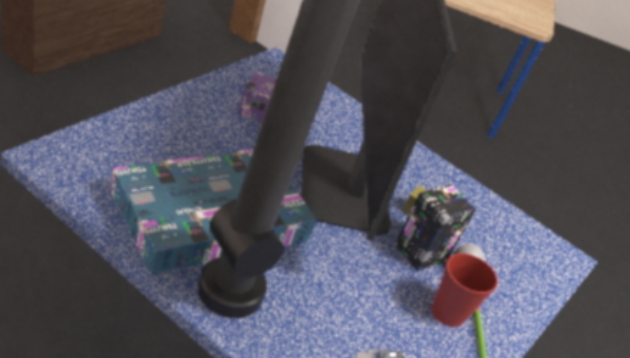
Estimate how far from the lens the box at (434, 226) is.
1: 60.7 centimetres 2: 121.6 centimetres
2

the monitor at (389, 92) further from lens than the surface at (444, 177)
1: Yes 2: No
2

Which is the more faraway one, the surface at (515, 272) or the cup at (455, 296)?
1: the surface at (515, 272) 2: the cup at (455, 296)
1

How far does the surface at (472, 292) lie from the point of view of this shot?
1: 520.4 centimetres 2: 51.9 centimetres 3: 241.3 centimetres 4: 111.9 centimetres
4

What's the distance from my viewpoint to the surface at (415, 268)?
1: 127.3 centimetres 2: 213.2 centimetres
1

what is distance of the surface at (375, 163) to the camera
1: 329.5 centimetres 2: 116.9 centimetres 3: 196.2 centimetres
2

